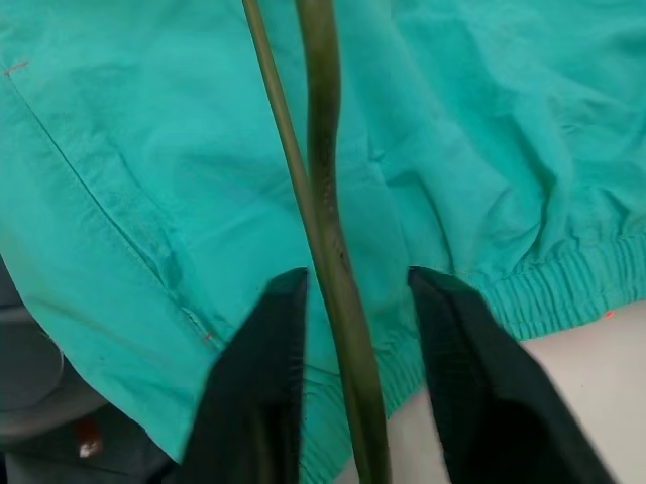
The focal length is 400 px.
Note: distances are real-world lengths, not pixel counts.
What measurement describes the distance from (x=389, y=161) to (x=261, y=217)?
0.158ft

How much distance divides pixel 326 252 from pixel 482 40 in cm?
10.3

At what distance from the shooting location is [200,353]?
12.9cm

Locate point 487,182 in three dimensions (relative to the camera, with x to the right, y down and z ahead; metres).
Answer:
(0.055, -0.020, 0.131)

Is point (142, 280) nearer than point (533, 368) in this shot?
No

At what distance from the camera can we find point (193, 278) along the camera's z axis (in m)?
0.137

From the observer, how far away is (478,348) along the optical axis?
6.5 cm

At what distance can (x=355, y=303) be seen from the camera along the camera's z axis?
0.360 feet

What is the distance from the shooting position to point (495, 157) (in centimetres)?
14.0

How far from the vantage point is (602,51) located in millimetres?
155

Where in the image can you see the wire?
[317,120]

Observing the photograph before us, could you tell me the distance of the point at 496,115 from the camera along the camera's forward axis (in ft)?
0.473

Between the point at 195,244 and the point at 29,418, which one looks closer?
the point at 195,244

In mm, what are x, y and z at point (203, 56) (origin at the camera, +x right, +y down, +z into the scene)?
(-43, -69, 146)

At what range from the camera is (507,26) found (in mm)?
154

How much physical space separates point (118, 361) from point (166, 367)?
0.016 meters

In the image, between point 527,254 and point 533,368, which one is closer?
point 533,368

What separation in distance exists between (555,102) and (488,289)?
0.075m
